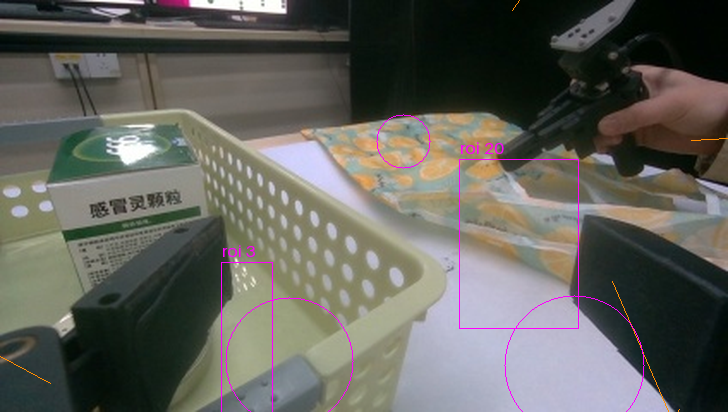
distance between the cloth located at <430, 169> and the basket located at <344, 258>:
27.0 centimeters
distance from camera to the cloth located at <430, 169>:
42.9 centimeters
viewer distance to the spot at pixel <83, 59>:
116.2 centimeters
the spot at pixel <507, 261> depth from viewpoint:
29.5 centimeters
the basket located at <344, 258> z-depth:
18.3 centimeters
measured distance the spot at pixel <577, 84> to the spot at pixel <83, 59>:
139.9 centimeters
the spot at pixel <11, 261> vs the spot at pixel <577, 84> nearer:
the spot at pixel <11, 261>
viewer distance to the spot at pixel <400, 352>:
15.1 centimeters
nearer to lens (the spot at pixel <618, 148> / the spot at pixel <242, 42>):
the spot at pixel <618, 148>
